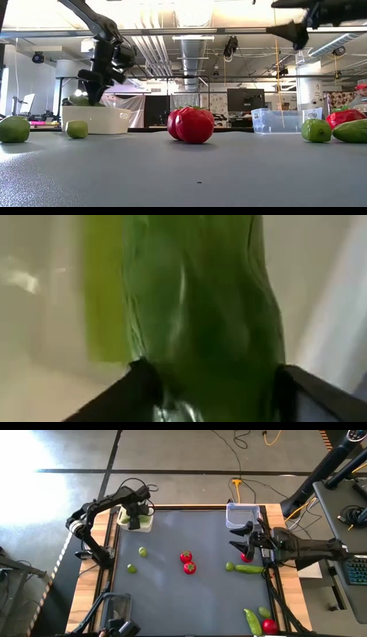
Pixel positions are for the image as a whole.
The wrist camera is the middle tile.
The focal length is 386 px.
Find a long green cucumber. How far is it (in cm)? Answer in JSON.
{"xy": [203, 273], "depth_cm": 9.3}
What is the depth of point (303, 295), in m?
0.196
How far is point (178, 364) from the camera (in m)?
0.094
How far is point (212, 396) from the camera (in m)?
0.094
